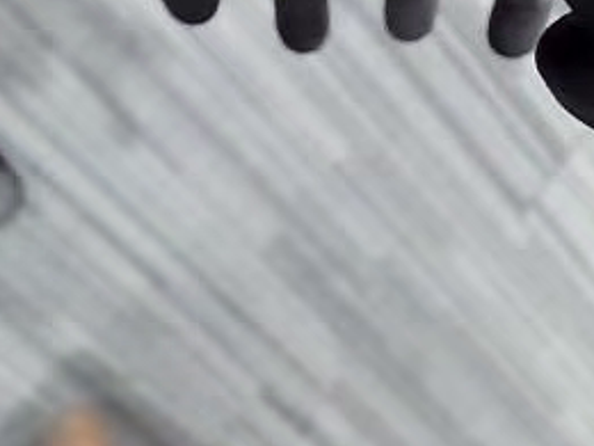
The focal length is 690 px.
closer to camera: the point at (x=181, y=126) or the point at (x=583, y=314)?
the point at (x=181, y=126)

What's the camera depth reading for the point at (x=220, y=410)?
0.620m

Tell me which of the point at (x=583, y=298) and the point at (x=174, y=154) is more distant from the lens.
the point at (x=583, y=298)

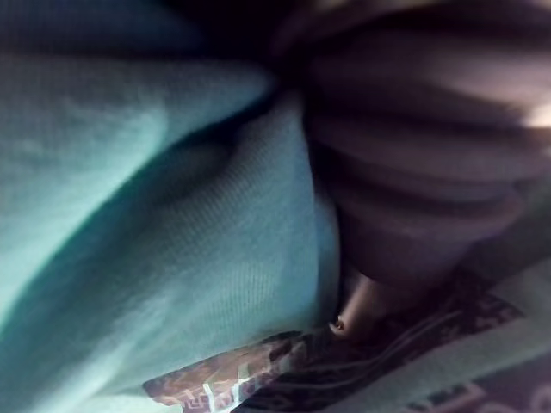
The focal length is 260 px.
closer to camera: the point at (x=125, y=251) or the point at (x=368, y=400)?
the point at (x=125, y=251)

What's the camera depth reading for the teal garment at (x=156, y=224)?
0.045m

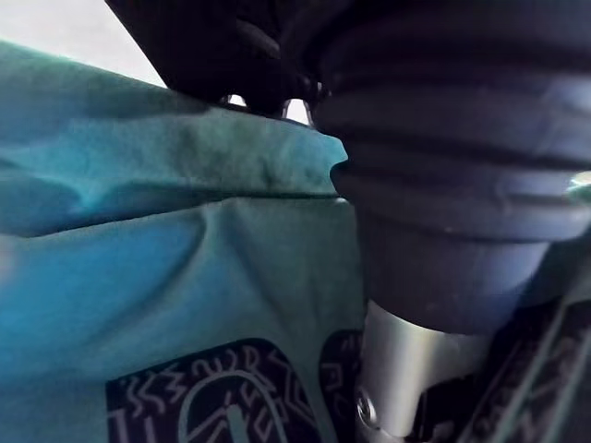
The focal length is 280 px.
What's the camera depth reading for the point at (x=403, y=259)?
0.068m

